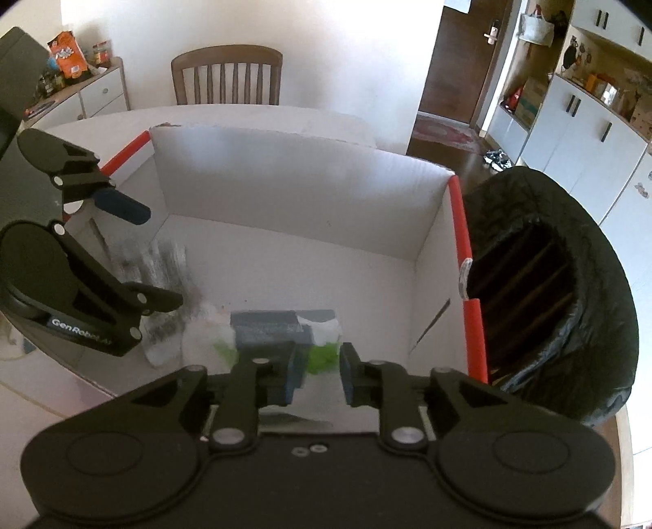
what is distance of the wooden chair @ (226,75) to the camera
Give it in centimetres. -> about 97.4 cm
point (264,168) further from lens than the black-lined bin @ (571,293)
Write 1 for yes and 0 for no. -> 0
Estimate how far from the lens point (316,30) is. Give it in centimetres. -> about 84.6 cm
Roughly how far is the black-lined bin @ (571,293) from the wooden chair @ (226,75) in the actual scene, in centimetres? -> about 127.9 cm
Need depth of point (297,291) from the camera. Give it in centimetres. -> about 26.5 cm
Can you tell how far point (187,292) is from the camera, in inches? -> about 9.0 in
